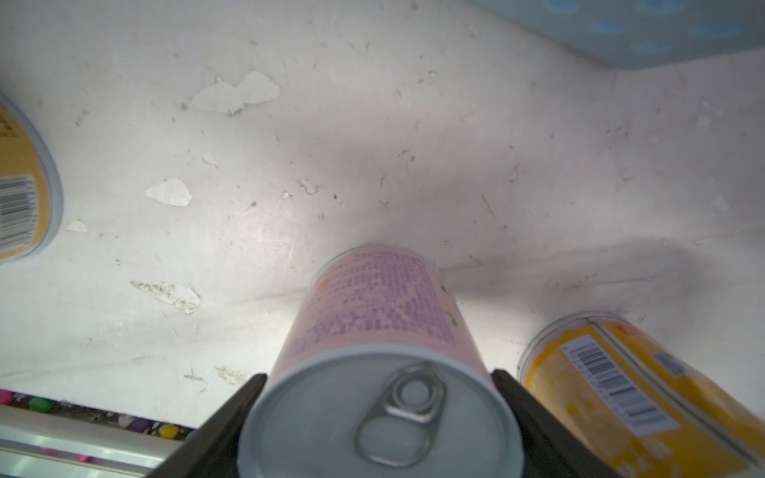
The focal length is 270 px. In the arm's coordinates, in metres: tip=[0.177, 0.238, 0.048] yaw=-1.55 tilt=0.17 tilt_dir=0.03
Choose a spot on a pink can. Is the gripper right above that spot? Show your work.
Pink can: pixel (381, 314)
Going straight down, the gripper lands at: (379, 386)
Error right in the image ~ 0.001 m
Error up in the image ~ 0.035 m
Image right, in the arm's axes = (cos(yaw), sin(yaw)) = (cos(-1.55), sin(-1.55)) = (0.021, -1.000)
Image up, in the arm's axes = (-sin(yaw), cos(yaw)) = (1.000, 0.021)
Move = error right * image right + error up * image up = 0.001 * (0.021, -1.000) + 0.035 * (1.000, 0.021) = (0.035, 0.000) m
New position = tip + move = (0.177, 0.238) + (0.035, 0.000) = (0.212, 0.238) m
Length of the move = sqrt(0.035**2 + 0.000**2) = 0.035 m
Lined up (within 0.02 m)? 0.035 >= 0.02, so no
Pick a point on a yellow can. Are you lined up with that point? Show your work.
Yellow can: pixel (612, 381)
Going straight down, the gripper lands at: (379, 386)
Error right in the image ~ 0.090 m
Error up in the image ~ -0.004 m
Image right, in the arm's axes = (cos(yaw), sin(yaw)) = (cos(-1.55), sin(-1.55)) = (0.021, -1.000)
Image up, in the arm's axes = (-sin(yaw), cos(yaw)) = (1.000, 0.021)
Move = error right * image right + error up * image up = 0.090 * (0.021, -1.000) + (-0.004) * (1.000, 0.021) = (-0.002, -0.090) m
New position = tip + move = (0.177, 0.238) + (-0.002, -0.090) = (0.175, 0.148) m
Length of the move = sqrt((-0.002)**2 + (-0.090)**2) = 0.090 m
Lined up (within 0.02 m)? 0.090 >= 0.02, so no
